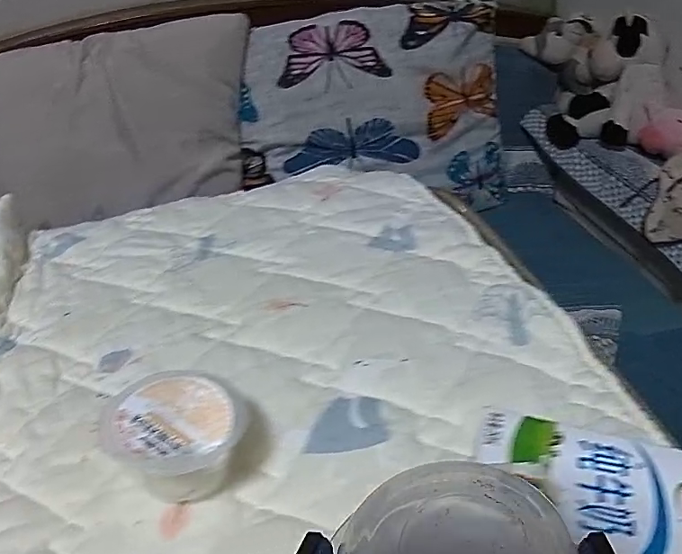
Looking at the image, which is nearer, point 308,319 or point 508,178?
point 308,319

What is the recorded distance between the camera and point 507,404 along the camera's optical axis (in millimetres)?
283

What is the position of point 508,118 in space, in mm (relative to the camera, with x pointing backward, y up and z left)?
(-1281, 403, -388)

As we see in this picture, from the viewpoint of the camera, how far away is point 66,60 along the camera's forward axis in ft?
3.11

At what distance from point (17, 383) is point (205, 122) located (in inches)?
31.48

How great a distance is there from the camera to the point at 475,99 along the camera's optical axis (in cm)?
114.7

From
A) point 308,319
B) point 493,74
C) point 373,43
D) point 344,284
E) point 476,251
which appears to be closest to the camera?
point 308,319

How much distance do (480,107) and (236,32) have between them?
537 millimetres

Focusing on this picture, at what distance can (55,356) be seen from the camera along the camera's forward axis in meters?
0.32

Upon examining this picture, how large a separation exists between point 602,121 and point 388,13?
51.7 centimetres

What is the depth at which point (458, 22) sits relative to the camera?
3.588ft

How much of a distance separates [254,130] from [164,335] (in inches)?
31.15

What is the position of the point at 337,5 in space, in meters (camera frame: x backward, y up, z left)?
(-1.168, 0.626, 0.035)

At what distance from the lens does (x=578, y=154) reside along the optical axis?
117.1 centimetres

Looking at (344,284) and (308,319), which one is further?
(344,284)

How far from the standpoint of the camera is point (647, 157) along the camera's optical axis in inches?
40.64

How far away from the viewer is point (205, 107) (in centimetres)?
101.3

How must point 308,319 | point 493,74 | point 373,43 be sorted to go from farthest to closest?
point 493,74
point 373,43
point 308,319

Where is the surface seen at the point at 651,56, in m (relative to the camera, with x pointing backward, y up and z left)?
(-1.048, 0.543, -0.655)

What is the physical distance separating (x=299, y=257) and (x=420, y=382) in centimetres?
15.5

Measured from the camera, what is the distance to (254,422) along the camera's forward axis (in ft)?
0.90

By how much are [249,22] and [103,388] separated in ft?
3.00

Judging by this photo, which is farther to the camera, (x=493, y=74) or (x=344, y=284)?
(x=493, y=74)
